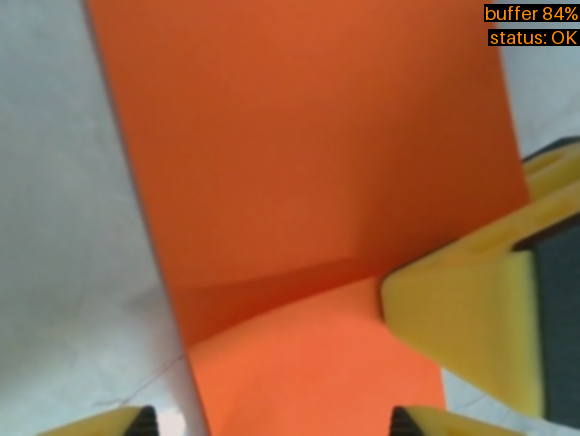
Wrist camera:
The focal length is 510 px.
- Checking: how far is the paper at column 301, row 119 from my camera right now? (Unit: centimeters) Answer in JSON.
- {"result_cm": 14.2}
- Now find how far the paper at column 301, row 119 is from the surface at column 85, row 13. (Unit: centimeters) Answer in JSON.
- {"result_cm": 6.0}
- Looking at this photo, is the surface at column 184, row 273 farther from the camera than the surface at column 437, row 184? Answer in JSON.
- {"result": false}
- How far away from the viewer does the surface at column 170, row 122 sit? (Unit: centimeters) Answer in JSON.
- {"result_cm": 12.3}
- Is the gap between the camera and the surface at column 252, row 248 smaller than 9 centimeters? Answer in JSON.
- {"result": false}
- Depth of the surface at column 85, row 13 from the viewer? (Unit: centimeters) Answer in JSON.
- {"result_cm": 11.2}
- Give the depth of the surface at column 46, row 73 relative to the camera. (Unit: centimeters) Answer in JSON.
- {"result_cm": 10.7}
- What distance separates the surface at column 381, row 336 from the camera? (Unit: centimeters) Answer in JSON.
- {"result_cm": 16.0}
